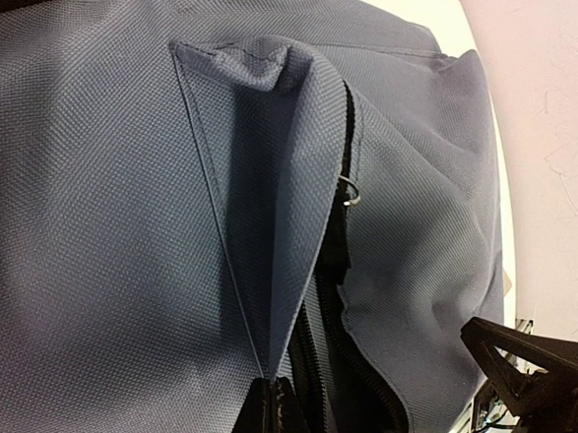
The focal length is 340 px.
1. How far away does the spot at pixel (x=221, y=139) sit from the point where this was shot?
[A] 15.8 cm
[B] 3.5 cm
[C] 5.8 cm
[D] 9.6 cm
[D] 9.6 cm
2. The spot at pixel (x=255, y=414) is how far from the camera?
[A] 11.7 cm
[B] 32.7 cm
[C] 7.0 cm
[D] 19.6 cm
[C] 7.0 cm
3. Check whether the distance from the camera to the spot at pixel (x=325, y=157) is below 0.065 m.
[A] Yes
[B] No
[B] No
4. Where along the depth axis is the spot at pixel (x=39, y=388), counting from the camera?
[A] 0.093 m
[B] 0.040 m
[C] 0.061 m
[C] 0.061 m
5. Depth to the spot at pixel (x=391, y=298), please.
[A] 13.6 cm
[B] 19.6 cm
[A] 13.6 cm
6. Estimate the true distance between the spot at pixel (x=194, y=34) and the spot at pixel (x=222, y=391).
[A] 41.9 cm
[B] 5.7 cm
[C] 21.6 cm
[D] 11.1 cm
[D] 11.1 cm
